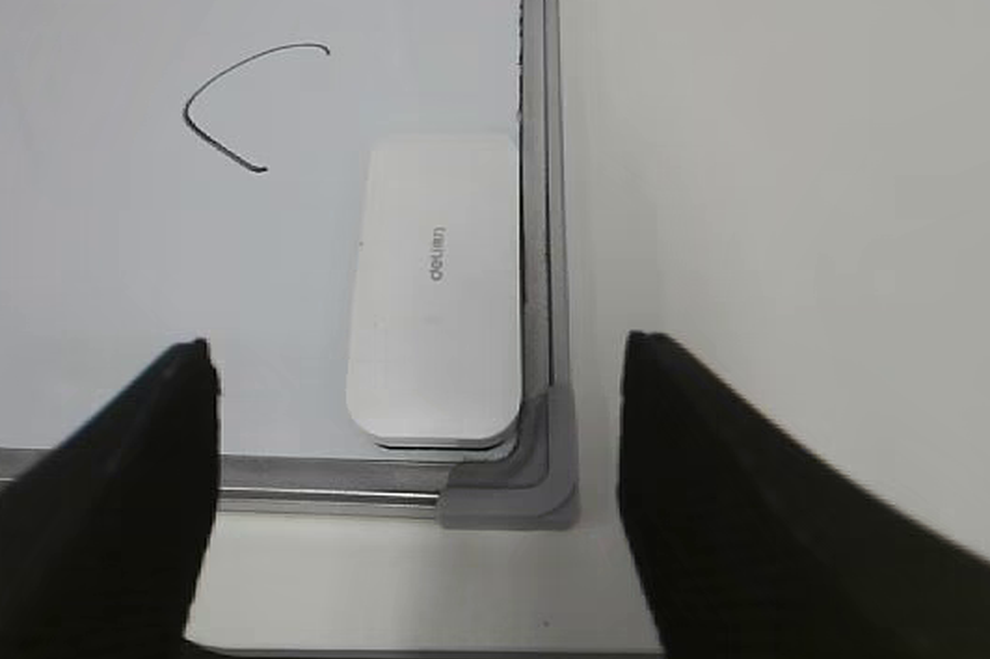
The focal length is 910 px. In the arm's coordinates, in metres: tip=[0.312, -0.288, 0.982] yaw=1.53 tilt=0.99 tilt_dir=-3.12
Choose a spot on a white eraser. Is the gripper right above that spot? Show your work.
White eraser: pixel (438, 296)
Going straight down, the gripper lands at: (458, 629)
Error right in the image: about -0.004 m
Error up in the image: about 0.117 m
Image right, in the arm's axes = (cos(yaw), sin(yaw)) = (cos(1.53), sin(1.53)) = (0.041, 0.999)
Image up, in the arm's axes = (-sin(yaw), cos(yaw)) = (-0.999, 0.041)
Move = error right * image right + error up * image up = -0.004 * (0.041, 0.999) + 0.117 * (-0.999, 0.041) = (-0.117, 0.001) m
Goal = tip + move = (0.312, -0.288) + (-0.117, 0.001) = (0.195, -0.287) m
Distance to move = sqrt((-0.117)^2 + 0.001^2) = 0.117 m
Lined up (within 0.02 m)? 0.117 >= 0.02, so no
